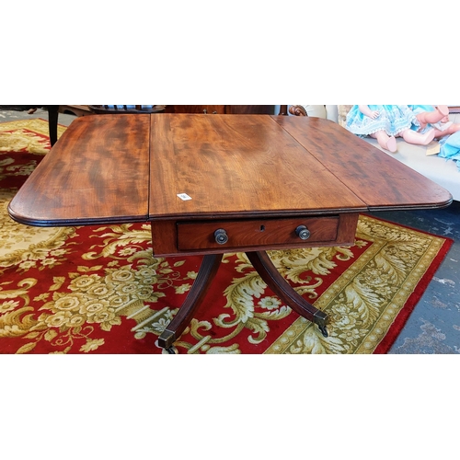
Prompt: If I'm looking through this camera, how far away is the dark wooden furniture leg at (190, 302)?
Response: Approx. 1.71 m

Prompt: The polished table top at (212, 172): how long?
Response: Approx. 1.00 m

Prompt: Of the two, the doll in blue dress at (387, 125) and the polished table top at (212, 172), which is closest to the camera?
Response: The polished table top

